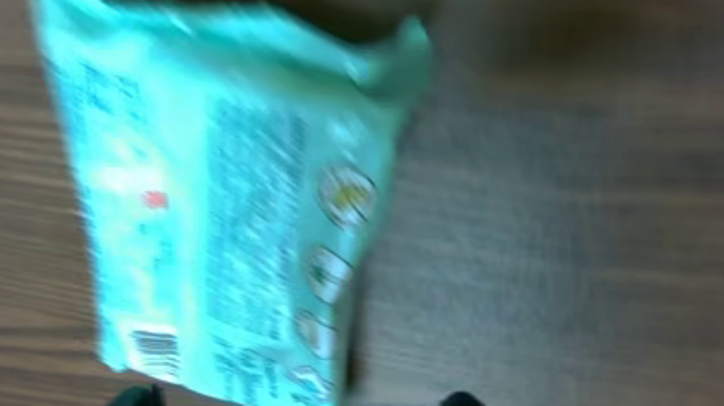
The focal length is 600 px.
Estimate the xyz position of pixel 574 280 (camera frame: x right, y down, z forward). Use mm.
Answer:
(49, 18, 144)

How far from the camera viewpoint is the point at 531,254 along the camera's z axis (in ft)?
0.467

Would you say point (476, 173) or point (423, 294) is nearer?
point (476, 173)

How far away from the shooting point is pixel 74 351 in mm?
198

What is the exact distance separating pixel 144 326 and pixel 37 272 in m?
0.058

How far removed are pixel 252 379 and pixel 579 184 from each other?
0.296ft

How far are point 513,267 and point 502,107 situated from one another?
41 millimetres

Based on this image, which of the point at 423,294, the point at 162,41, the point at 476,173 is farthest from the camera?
the point at 423,294

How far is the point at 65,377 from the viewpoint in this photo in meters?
0.207

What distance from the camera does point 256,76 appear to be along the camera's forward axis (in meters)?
0.106

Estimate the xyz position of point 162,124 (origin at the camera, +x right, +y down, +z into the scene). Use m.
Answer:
(-0.039, -0.015, 0.113)

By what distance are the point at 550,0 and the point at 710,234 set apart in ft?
0.201

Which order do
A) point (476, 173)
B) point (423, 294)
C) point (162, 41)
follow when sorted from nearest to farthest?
point (162, 41)
point (476, 173)
point (423, 294)

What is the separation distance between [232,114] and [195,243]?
0.033 metres

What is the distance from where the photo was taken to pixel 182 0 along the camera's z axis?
12.3cm

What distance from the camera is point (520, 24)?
0.378 feet

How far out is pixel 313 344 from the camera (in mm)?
138

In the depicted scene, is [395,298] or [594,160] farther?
[395,298]

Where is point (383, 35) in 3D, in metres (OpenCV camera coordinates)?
(0.004, -0.034, 0.121)

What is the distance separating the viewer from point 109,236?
0.438 ft

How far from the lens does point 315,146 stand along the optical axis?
11.0 centimetres

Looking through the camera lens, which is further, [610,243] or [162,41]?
[610,243]

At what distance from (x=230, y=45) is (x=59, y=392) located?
0.171m
